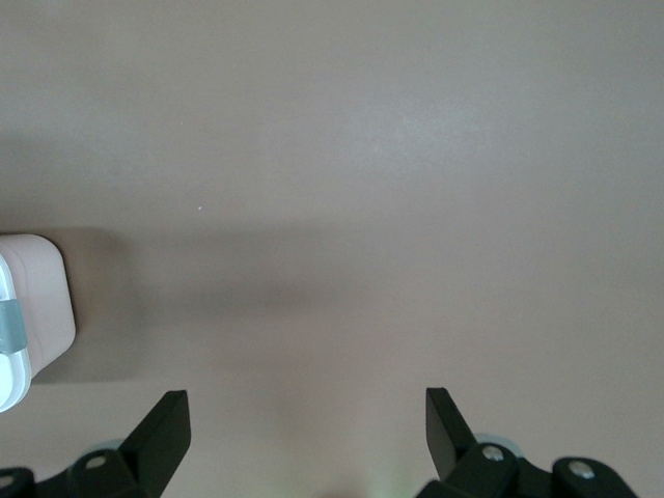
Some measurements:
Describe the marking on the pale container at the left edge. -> It has a grey-blue band or latch across its white rim.
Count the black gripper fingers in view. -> Two fingers
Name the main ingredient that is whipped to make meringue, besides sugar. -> Egg whites
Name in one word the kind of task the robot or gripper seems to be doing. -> Grasping
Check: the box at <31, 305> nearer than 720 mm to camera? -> Yes.
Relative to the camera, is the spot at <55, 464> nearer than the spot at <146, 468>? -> No.
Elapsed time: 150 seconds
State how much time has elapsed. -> 150 seconds have elapsed.
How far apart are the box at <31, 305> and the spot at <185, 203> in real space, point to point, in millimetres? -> About 239 mm.
